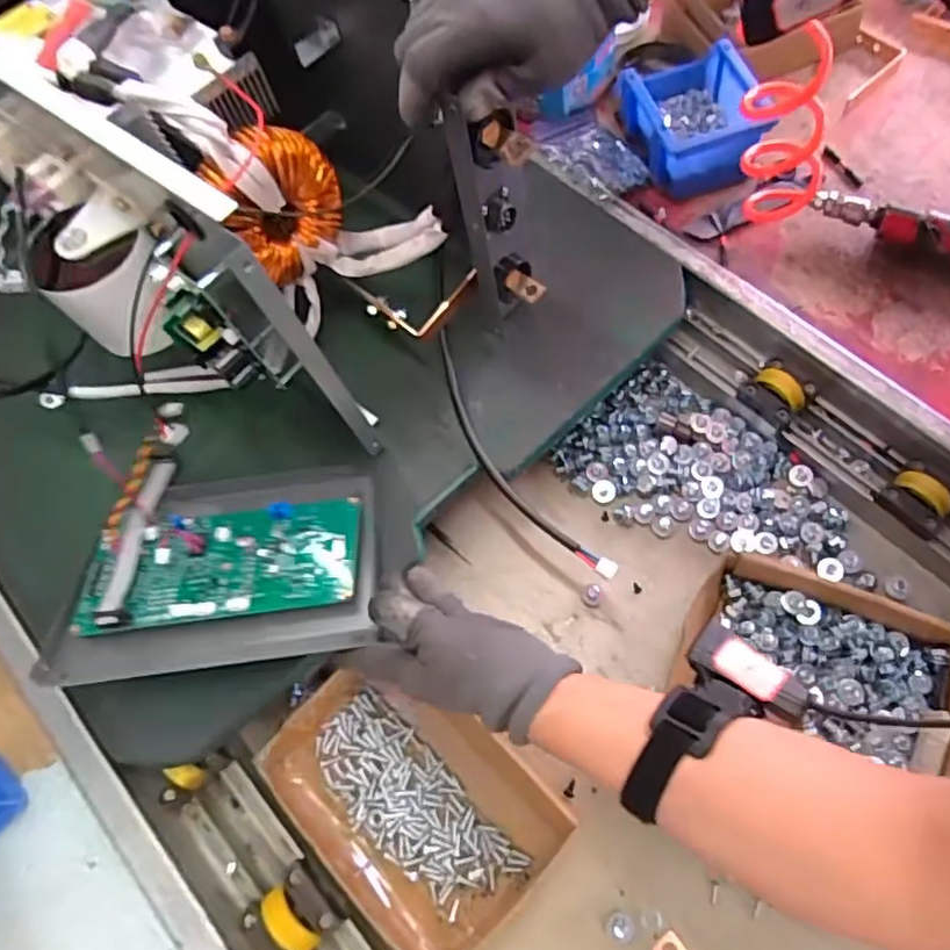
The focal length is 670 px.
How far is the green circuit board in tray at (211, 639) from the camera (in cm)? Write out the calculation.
Edge pixels: (32, 671), (374, 625)
True size: about 25.8 cm
Apparent size = sqrt((374 - 32)^2 + (671 - 625)^2) = 345 px
Depth = focal length * true size / apparent size = 670 * 25.8 / 345 = 50.1 cm
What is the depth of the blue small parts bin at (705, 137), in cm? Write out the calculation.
Edge pixels: (622, 126), (757, 82)
True size: about 13.9 cm
Apparent size = sqrt((757 - 622)^2 + (126 - 82)^2) = 142 px
Depth = focal length * true size / apparent size = 670 * 13.9 / 142 = 65.6 cm
